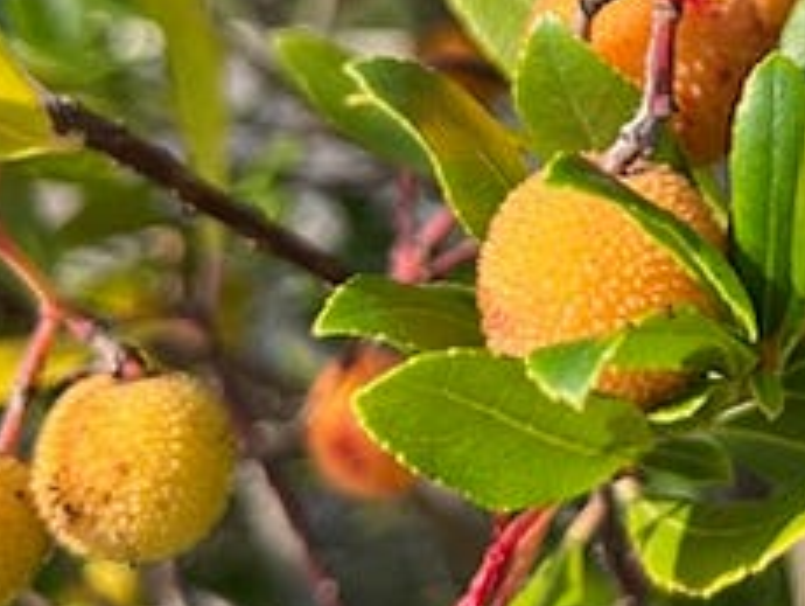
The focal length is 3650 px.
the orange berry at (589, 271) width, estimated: 2.2 cm.
